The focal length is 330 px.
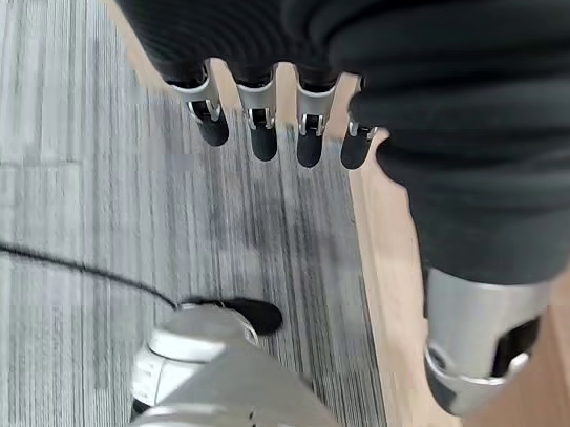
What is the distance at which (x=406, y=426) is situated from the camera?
0.530 meters

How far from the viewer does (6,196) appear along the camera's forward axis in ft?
1.918

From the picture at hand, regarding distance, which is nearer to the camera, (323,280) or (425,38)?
(425,38)

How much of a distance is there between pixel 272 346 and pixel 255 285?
0.115 metres

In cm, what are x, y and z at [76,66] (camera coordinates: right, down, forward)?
(-41.2, -28.9, 67.7)

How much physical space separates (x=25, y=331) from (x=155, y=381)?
1.329 ft

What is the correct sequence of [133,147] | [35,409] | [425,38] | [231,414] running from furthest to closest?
[133,147]
[35,409]
[231,414]
[425,38]

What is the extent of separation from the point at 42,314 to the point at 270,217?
424 millimetres

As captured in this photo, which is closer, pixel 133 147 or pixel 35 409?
pixel 35 409

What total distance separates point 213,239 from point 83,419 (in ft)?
1.175

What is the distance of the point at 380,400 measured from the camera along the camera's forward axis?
0.590m

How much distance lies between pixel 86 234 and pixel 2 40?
17.13 inches

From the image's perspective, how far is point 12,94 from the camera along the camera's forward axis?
0.640 m

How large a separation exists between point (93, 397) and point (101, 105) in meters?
0.531

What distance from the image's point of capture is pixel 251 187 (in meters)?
0.662

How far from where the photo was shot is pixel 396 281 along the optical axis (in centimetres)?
60.0

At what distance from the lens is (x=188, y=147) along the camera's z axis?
66.4 cm

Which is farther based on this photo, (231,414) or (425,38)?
(231,414)

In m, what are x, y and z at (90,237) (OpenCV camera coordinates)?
(-0.346, 0.044, 0.586)

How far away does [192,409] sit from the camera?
0.550 feet

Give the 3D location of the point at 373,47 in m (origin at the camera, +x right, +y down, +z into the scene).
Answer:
(0.013, -0.025, 0.053)

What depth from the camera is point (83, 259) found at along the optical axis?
1.881ft

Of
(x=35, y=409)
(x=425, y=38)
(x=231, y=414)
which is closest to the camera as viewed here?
(x=425, y=38)
